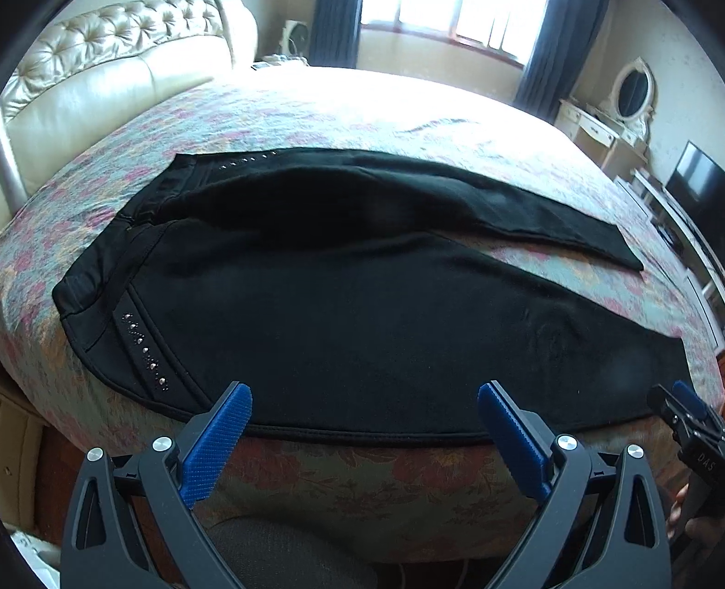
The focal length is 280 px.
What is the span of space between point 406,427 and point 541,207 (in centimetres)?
42.5

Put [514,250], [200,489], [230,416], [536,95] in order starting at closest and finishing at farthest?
1. [200,489]
2. [230,416]
3. [514,250]
4. [536,95]

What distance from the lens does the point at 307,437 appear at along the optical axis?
164 mm

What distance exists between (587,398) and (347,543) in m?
0.250

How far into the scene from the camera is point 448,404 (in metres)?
0.189

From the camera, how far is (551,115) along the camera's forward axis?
210.1 cm

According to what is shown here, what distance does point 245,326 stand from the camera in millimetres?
204

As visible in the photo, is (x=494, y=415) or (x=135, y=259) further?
(x=135, y=259)

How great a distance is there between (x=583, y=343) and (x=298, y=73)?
4.796 feet

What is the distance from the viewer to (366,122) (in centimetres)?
54.6

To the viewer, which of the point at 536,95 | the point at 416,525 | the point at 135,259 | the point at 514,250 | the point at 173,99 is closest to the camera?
the point at 416,525

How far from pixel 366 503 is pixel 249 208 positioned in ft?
0.936

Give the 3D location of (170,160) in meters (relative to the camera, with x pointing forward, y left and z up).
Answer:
(0.383, 0.349, 0.247)

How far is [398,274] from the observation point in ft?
0.852

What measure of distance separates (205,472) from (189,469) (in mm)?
10

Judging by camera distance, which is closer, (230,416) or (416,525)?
(230,416)

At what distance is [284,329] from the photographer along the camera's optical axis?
209 millimetres

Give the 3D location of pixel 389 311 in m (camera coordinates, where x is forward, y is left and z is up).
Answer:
(0.233, -0.023, -0.014)

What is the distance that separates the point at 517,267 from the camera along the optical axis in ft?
0.955

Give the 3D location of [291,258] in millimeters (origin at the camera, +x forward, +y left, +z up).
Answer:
(254, 66, 33)

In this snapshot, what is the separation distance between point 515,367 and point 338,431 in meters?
0.158

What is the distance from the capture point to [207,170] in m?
0.358

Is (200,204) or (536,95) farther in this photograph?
(536,95)
